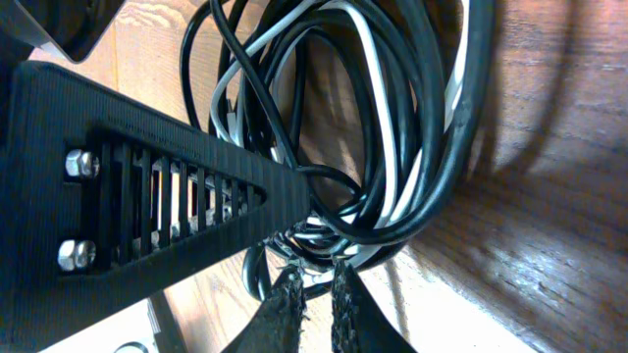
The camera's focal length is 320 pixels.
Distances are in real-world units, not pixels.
Kindly provide the distance between pixel column 207, row 72 and pixel column 114, row 164. approximately 0.18m
Does the camera see pixel column 183, row 216 from a shorter distance than pixel column 340, row 140? Answer yes or no. yes
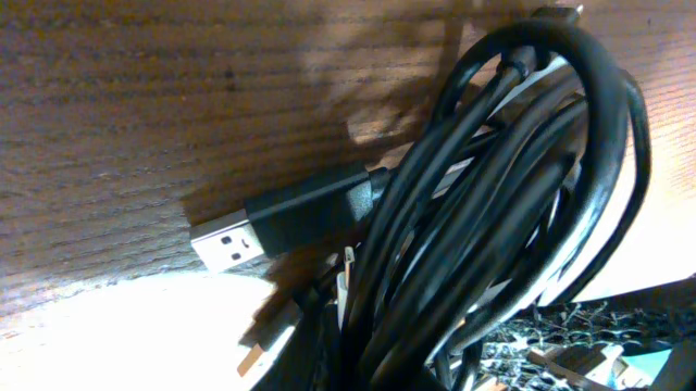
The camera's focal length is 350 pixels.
Kindly provide the distance between pixel column 226, row 138 and pixel column 451, row 34. approximately 0.05m
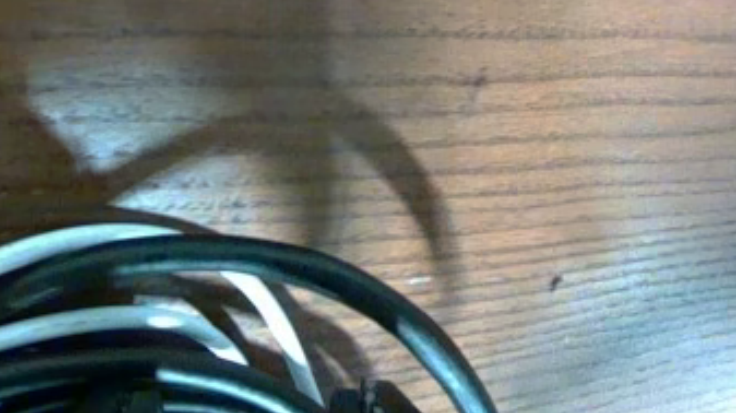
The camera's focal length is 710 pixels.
Kindly provide the distance between pixel column 70, row 274 and pixel column 523, row 398. approximately 0.11m
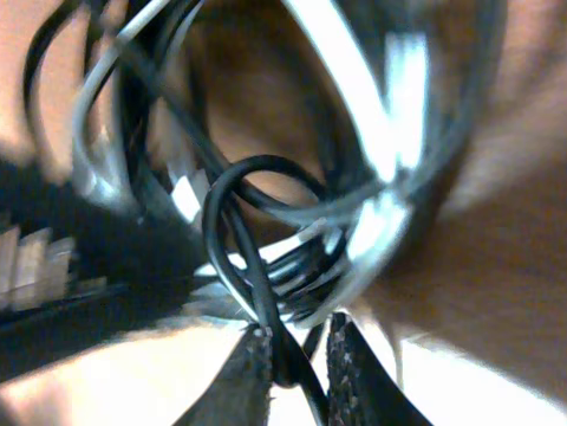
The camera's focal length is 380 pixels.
Kindly provide the distance between pixel column 330, row 383 and pixel column 379, row 23. approximately 0.08m
